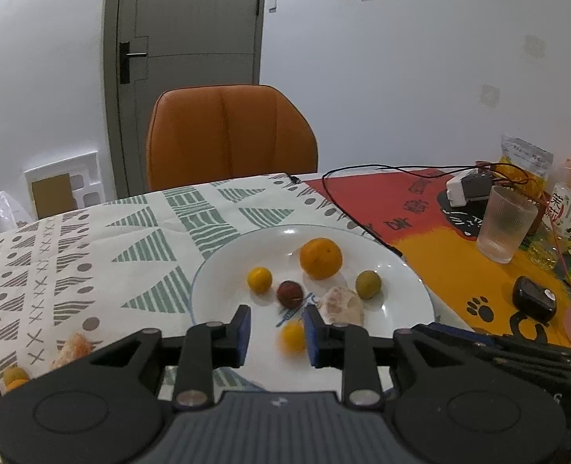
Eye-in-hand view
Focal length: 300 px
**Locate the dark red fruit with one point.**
column 290, row 293

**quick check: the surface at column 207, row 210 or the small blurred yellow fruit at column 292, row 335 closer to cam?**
small blurred yellow fruit at column 292, row 335

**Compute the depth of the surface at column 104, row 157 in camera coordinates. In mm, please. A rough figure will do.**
1342

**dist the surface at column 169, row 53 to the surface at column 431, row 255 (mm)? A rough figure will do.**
1550

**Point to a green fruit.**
column 367, row 283

